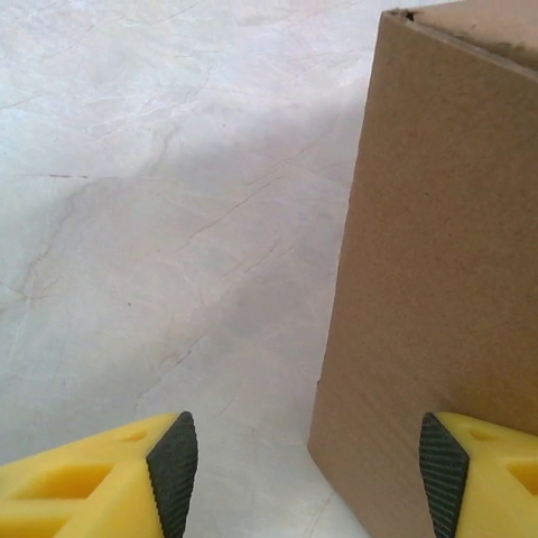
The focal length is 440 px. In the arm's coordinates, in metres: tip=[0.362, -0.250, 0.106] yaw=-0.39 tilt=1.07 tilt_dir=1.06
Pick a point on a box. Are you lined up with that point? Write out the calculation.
Box: pixel (490, 248)
Spot straight below the gripper: (259, 493)
Gap right in the image ≈ 0.019 m
Gap up in the image ≈ 0.019 m
Image right, in the arm's axes = (cos(yaw), sin(yaw)) = (cos(-0.39), sin(-0.39)) = (0.925, -0.380)
Image up, in the arm's axes = (-sin(yaw), cos(yaw)) = (0.380, 0.925)
Move = gap right × image right + gap up × image up = 0.019 × (0.925, -0.380) + 0.019 × (0.380, 0.925) = (0.025, 0.010) m
New position = tip + move = (0.362, -0.250) + (0.025, 0.010) = (0.387, -0.240) m
Length of the move = √(0.025² + 0.010²) = 0.027 m
Lined up (within 0.02 m)? 0.027 ≥ 0.02, so no
